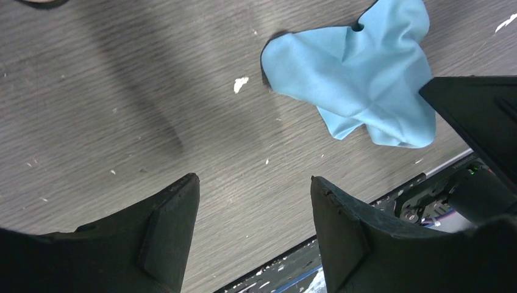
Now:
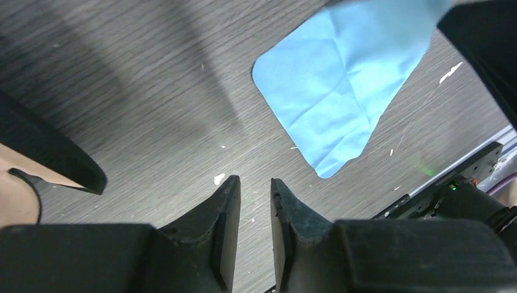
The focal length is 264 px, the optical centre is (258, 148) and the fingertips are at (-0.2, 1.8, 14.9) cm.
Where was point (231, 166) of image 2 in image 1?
[258, 72]
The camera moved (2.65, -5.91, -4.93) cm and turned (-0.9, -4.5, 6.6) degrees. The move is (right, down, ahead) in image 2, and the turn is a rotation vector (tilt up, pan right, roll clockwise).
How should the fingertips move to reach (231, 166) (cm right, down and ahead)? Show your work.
In image 1: (258, 72)
Lens distortion: small
Corrected for the turn = (258, 72) rotated by (0.9, 4.5, -6.6) degrees = (270, 67)
Shift in y = 67 - 166 = -99 px
Pixels from centre = 67 - 148 = -81 px
Depth = (focal length * move down - pixels from centre * move ahead) / shift = (264 * (-5.91) - (-81) * (-4.93)) / (-99) = (-1560.24 - 399.33) / (-99) = -1959.57 / (-99) = 19.8 cm
Right of the camera = (x - centre x) * depth / focal length = (231 - 258) * 19.8 / 264 = -2.0 cm
Down from the camera = (y - centre y) * depth / focal length = (166 - 148) * 19.8 / 264 = 1.4 cm
From the fingertips = (right, down, depth) - fingertips = (-2.0, 1.4, 19.8) - (-0.2, 1.8, 14.9) = (-1.8, -0.4, 4.9) cm
Would the fingertips close on that exact spot? no
